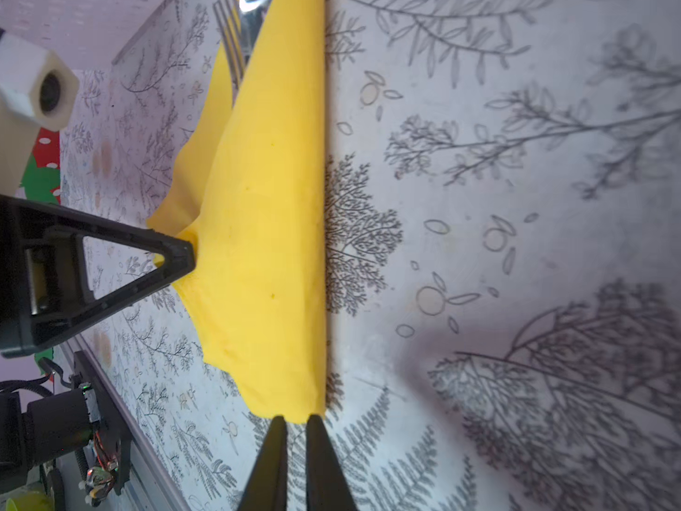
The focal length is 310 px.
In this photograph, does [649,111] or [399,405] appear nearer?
[649,111]

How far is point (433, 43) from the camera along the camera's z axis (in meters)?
0.10

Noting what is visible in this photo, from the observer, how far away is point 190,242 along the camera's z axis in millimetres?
169

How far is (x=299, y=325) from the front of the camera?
130 mm

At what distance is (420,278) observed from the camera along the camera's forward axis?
4.31 inches

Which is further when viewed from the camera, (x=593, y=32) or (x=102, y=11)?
(x=102, y=11)

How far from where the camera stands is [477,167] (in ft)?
0.32

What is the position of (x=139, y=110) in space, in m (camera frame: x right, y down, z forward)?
(-0.171, -0.115, 0.242)

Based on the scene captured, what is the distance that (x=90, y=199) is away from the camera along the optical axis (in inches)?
13.41

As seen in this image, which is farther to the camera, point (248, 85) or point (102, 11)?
point (102, 11)

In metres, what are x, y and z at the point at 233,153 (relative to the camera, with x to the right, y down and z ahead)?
(-0.051, -0.045, 0.141)

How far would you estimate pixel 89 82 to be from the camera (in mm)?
326

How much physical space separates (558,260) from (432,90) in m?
0.06

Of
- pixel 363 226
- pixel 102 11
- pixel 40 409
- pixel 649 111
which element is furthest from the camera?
pixel 40 409

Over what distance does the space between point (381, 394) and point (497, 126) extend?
9.1 cm

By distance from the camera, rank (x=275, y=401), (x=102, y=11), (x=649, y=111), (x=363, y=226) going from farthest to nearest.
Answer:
(x=102, y=11) > (x=275, y=401) > (x=363, y=226) > (x=649, y=111)

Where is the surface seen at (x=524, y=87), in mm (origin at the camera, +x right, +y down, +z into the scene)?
(48, -42, 91)

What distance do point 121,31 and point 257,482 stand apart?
298mm

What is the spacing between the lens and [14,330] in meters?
0.12

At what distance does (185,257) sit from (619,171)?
0.17 meters

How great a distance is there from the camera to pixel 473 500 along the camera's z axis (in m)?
0.10

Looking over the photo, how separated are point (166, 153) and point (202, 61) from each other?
0.07 meters

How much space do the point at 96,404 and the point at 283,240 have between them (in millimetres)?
372
